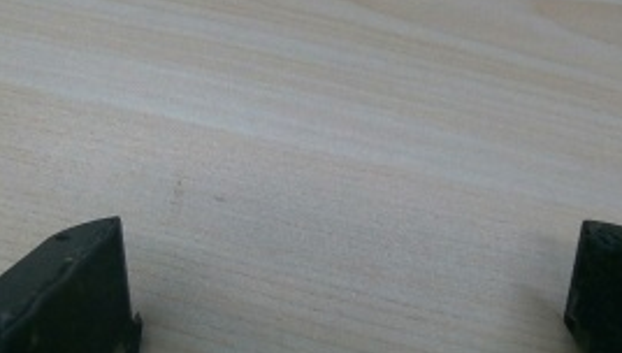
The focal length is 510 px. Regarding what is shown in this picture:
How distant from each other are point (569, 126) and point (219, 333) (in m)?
0.097

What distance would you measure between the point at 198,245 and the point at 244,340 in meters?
0.023

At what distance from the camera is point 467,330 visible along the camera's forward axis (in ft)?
0.326

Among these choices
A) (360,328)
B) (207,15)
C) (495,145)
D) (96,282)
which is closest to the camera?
(96,282)

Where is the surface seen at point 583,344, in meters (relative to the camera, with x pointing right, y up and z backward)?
(0.051, -0.032, -0.094)

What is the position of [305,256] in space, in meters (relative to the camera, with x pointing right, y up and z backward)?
(-0.001, -0.017, -0.107)

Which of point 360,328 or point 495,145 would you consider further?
point 495,145

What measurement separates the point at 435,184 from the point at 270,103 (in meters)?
0.045

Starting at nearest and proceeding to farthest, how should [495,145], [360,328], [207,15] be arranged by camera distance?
[360,328], [495,145], [207,15]

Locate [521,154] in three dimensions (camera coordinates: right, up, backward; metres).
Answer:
(0.050, 0.005, -0.121)

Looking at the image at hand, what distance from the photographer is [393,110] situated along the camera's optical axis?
0.419 ft

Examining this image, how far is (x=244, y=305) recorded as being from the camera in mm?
101

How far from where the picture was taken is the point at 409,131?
0.124 meters

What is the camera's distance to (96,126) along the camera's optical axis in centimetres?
12.4

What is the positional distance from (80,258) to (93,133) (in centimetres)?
6.2

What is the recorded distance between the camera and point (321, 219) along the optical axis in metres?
0.112

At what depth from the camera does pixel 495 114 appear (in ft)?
0.418

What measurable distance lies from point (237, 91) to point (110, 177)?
3.8 cm

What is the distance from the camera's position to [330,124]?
12.5 cm

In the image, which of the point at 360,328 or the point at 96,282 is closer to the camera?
the point at 96,282

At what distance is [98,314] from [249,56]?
8.4 cm

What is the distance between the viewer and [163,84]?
0.431 ft
